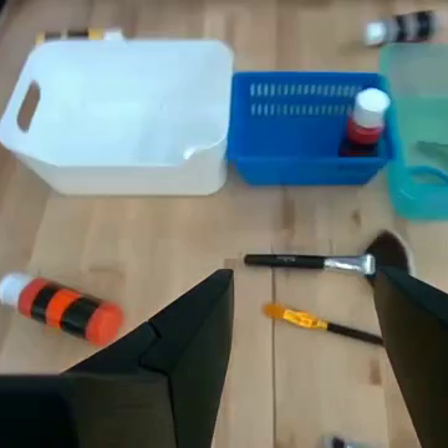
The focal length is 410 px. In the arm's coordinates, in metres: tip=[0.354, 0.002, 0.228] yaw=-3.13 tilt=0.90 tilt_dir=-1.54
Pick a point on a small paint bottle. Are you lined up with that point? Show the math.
Small paint bottle: at (66, 309)
Where the gripper would land if lowered straight down: (296, 404)
Gap right in the picture ≈ -0.178 m
Gap up in the picture ≈ 0.063 m
Picture right, in the arm's axes = (cos(yaw), sin(yaw)) = (cos(-3.13), sin(-3.13)) = (-1.000, -0.012)
Picture up, in the arm's axes = (-sin(yaw), cos(yaw)) = (0.012, -1.000)
Move = gap right * picture right + gap up * picture up = -0.178 * (-1.000, -0.012) + 0.063 * (0.012, -1.000) = (0.179, -0.061) m
New position = tip + move = (0.354, 0.002) + (0.179, -0.061) = (0.533, -0.059) m
Length of the move = sqrt(0.179^2 + (-0.061)^2) = 0.189 m
Lined up (within 0.02 m)? 0.189 >= 0.02, so no
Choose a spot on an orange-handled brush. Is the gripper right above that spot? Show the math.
Orange-handled brush: at (304, 319)
Where the gripper would land if lowered straight down: (296, 404)
Gap right in the picture ≈ 0.008 m
Gap up in the picture ≈ 0.066 m
Picture right, in the arm's axes = (cos(yaw), sin(yaw)) = (cos(-3.13), sin(-3.13)) = (-1.000, -0.012)
Picture up, in the arm's axes = (-sin(yaw), cos(yaw)) = (0.012, -1.000)
Move = gap right * picture right + gap up * picture up = 0.008 * (-1.000, -0.012) + 0.066 * (0.012, -1.000) = (-0.007, -0.066) m
New position = tip + move = (0.354, 0.002) + (-0.007, -0.066) = (0.347, -0.064) m
Length of the move = sqrt((-0.007)^2 + (-0.066)^2) = 0.066 m
Lined up (within 0.02 m)? 0.066 >= 0.02, so no
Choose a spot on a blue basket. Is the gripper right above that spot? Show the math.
Blue basket: at (293, 105)
Where the gripper would land if lowered straight down: (296, 404)
Gap right in the picture ≈ 0.002 m
Gap up in the picture ≈ 0.298 m
Picture right, in the arm's axes = (cos(yaw), sin(yaw)) = (cos(-3.13), sin(-3.13)) = (-1.000, -0.012)
Picture up, in the arm's axes = (-sin(yaw), cos(yaw)) = (0.012, -1.000)
Move = gap right * picture right + gap up * picture up = 0.002 * (-1.000, -0.012) + 0.298 * (0.012, -1.000) = (0.002, -0.298) m
New position = tip + move = (0.354, 0.002) + (0.002, -0.298) = (0.356, -0.296) m
Length of the move = sqrt(0.002^2 + (-0.298)^2) = 0.298 m
Lined up (within 0.02 m)? 0.298 >= 0.02, so no
